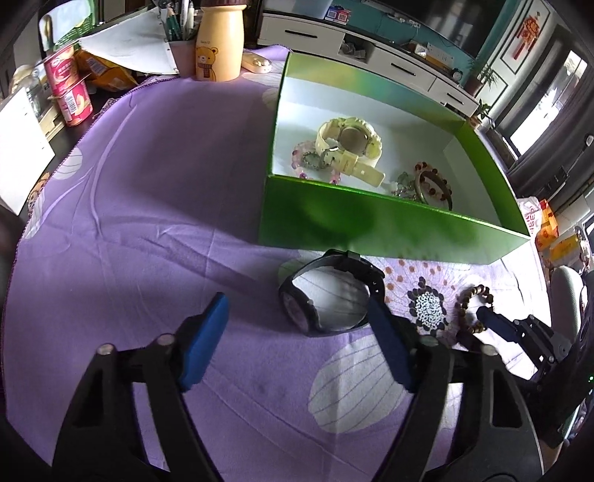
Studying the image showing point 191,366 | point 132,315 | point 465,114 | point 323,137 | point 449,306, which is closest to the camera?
point 191,366

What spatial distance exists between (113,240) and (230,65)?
27.7 centimetres

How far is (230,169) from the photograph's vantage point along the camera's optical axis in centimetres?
18.7

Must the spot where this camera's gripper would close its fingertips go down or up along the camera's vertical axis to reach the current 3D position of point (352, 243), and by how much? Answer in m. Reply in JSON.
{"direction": "up", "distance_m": 0.029}

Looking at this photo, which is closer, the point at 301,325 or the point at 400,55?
the point at 301,325

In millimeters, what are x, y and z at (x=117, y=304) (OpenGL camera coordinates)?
(-123, -48, -115)

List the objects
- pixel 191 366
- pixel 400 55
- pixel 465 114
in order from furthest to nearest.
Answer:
pixel 465 114, pixel 400 55, pixel 191 366

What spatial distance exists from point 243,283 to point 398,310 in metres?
0.120

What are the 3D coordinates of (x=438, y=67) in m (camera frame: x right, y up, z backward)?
(1.275, 1.515, -1.331)

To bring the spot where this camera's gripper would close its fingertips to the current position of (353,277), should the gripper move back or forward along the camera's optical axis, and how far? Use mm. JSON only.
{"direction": "forward", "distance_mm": 36}

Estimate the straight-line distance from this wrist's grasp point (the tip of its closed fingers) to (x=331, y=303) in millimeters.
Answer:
34

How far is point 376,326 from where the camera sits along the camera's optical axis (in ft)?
0.314

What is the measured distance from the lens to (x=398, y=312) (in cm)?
16.1

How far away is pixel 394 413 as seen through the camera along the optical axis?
12.0 cm

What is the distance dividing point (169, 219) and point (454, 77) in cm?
243.1

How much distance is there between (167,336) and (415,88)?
2.159 m

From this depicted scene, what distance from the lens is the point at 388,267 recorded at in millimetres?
177

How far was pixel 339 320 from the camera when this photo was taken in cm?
14.7

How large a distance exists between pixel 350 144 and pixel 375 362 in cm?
20.3

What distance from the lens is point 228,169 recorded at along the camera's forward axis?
18.7 cm

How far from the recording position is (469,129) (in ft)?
0.783

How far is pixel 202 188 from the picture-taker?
0.172 metres

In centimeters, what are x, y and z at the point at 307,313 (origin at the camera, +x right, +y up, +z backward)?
(0.6, -4.3, -11.9)

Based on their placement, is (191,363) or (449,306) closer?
(191,363)

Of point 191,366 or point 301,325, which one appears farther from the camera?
point 301,325

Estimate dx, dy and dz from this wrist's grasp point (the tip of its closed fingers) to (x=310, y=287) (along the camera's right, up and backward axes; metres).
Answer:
(0.010, -0.001, -0.022)

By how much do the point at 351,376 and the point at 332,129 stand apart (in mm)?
220
